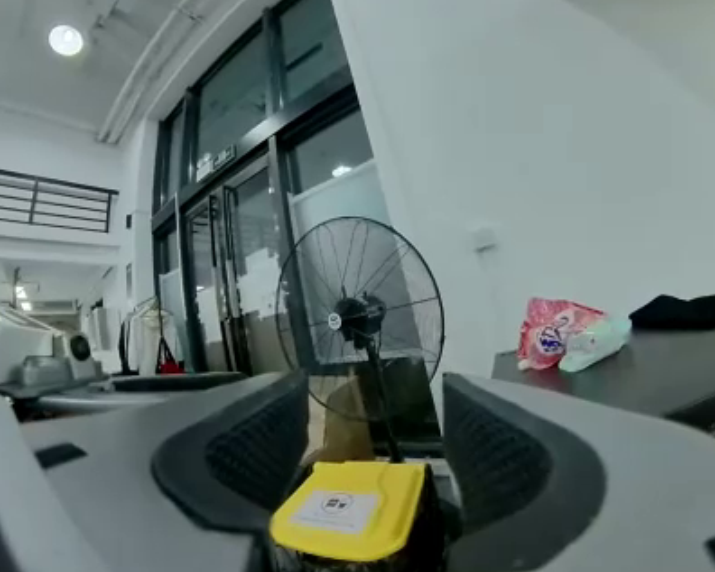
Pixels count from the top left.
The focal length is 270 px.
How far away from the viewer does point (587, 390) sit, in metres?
0.39
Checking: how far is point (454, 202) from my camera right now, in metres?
1.10
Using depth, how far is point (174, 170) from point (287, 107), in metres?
2.27
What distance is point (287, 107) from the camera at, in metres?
1.87
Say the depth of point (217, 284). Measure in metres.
2.35
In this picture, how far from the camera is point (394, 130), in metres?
1.20
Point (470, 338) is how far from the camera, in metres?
1.11
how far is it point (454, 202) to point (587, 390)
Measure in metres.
0.90
